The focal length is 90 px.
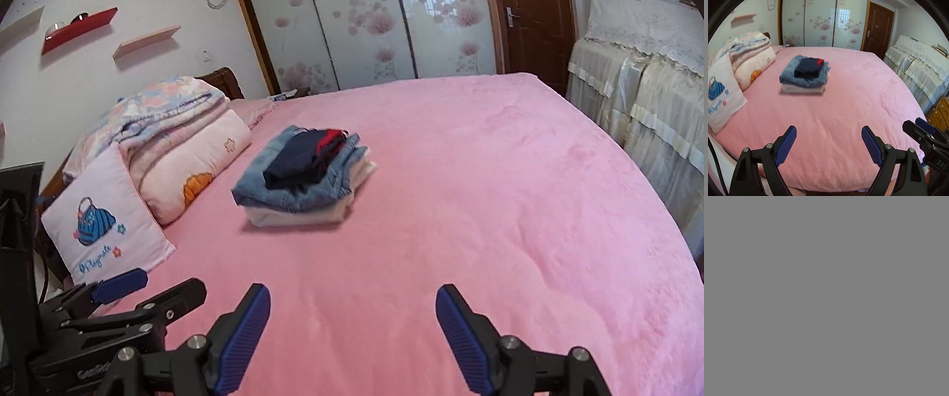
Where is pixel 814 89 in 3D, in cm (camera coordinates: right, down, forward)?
(-8.1, -7.7, 52.3)

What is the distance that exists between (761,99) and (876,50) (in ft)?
10.636

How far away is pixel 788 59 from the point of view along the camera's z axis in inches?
37.95

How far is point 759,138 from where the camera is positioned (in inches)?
12.19

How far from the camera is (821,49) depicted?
128.8 cm

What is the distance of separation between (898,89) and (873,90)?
29.2 cm

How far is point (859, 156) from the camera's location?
0.306 meters

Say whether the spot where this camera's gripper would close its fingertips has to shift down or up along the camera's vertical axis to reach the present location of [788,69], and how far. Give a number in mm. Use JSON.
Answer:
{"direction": "up", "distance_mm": 226}

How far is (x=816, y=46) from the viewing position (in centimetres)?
197.3

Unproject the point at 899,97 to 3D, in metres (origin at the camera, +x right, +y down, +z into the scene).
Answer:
(0.557, -0.042, 0.569)

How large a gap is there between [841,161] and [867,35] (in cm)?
308.5

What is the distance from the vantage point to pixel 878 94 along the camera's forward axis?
1.891 feet

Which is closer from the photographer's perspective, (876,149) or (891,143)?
(876,149)

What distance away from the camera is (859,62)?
38.53 inches

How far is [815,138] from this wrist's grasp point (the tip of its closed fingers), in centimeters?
25.4

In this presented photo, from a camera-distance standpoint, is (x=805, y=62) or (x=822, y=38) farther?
(x=822, y=38)

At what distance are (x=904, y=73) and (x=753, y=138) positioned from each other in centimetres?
191.2

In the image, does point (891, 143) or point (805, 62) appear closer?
point (891, 143)

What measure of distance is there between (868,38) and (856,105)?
278.7cm

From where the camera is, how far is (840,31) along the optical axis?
1.681m

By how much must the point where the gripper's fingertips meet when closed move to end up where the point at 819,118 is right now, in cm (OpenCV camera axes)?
(-4.0, 3.8, 29.4)

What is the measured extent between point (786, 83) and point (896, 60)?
6.228 feet

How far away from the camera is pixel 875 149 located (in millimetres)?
68

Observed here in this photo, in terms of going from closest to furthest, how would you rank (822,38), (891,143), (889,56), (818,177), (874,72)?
(818,177) → (891,143) → (874,72) → (889,56) → (822,38)

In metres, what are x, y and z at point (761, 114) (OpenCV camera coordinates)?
(-0.361, 0.061, 0.403)

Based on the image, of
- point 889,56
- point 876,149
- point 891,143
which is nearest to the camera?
point 876,149

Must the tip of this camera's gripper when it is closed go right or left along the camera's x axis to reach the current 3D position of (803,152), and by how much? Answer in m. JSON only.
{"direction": "left", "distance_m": 0.093}
